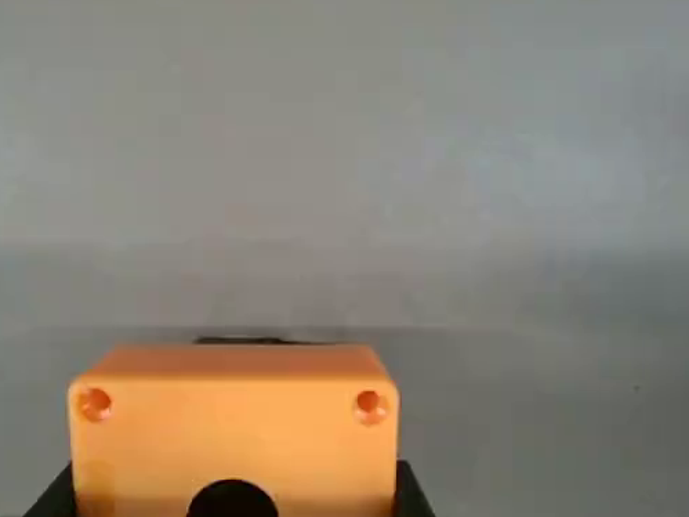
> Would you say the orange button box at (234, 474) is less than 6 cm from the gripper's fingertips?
Yes
